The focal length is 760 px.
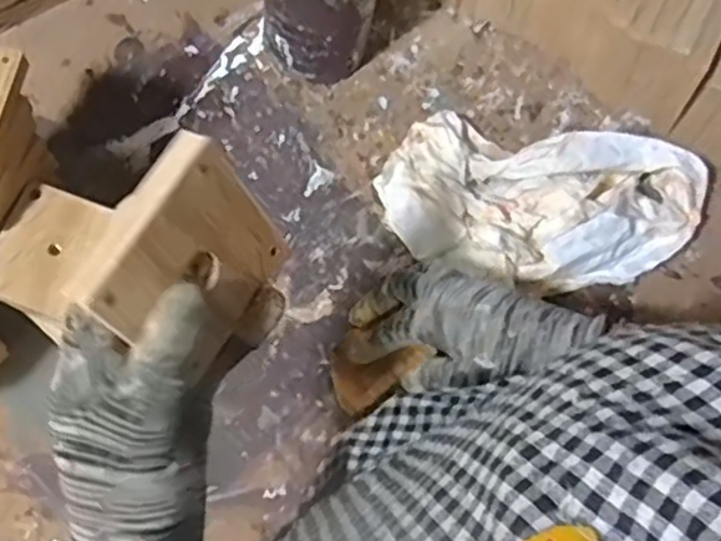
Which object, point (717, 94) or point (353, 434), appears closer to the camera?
point (353, 434)

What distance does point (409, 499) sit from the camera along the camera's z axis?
10.81 inches

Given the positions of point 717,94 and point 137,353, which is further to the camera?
point 717,94

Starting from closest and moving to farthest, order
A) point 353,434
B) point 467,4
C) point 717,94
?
point 353,434 < point 717,94 < point 467,4

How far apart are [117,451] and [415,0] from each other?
530mm

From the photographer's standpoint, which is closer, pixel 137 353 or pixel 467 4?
pixel 137 353

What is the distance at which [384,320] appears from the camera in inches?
20.79

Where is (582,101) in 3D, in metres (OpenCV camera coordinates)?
(0.179, -0.138, 0.679)

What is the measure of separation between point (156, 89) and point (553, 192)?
335mm

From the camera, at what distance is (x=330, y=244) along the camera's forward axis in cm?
61.4

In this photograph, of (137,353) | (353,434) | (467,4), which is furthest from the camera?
(467,4)

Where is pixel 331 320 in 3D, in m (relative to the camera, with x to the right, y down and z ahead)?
(-0.026, 0.041, 0.592)

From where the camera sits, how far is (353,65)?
2.172 feet

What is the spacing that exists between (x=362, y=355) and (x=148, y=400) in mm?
257

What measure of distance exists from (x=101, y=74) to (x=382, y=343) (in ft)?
1.15

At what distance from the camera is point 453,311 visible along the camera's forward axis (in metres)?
0.48

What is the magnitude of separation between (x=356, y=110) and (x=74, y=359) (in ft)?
1.35

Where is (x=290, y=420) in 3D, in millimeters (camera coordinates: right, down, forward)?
(-54, 112, 555)

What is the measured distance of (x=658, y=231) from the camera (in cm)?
61.3

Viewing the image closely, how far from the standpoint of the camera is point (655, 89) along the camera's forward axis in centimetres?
63.8

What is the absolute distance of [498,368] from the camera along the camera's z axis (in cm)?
47.1

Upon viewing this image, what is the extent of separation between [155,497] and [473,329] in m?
0.25

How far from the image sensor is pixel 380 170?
0.64 m
